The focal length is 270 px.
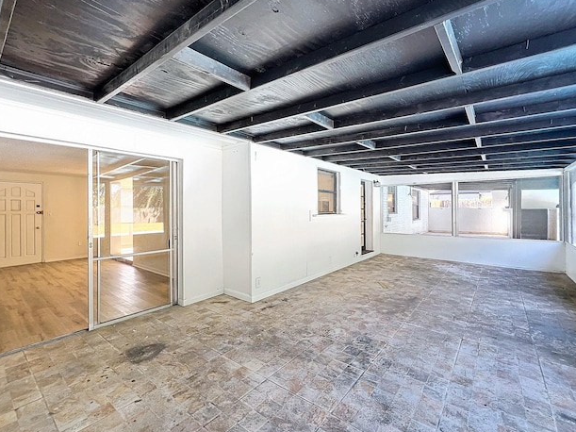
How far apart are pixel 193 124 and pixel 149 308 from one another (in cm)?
262

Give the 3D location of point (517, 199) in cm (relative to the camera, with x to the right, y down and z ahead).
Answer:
(612, -44, 709)

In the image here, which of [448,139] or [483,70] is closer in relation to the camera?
[483,70]

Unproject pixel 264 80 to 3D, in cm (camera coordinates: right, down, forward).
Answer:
(-18, -107, 214)

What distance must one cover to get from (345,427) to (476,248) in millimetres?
6860

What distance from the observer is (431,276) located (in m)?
5.60

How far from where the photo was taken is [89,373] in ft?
7.79

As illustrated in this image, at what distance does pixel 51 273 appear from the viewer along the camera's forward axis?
6129 mm

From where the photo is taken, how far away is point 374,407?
6.34 feet

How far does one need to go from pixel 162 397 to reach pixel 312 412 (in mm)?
1139

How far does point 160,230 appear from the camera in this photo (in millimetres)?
4160

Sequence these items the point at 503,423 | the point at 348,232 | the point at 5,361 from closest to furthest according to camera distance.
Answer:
the point at 503,423 < the point at 5,361 < the point at 348,232

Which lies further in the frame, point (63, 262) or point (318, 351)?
point (63, 262)

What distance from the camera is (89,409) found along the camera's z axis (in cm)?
194

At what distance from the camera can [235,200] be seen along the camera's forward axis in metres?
4.33

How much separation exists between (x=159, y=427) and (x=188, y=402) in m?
0.25

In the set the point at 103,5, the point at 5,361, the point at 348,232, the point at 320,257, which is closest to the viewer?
the point at 103,5

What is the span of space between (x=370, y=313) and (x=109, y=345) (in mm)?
3094

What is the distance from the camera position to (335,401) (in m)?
1.99

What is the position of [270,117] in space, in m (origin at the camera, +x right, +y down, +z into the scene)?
(-0.20, -1.10, 3.02)

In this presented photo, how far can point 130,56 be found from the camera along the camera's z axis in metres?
1.93

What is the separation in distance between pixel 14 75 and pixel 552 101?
4.62 meters

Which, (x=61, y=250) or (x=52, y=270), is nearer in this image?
(x=52, y=270)
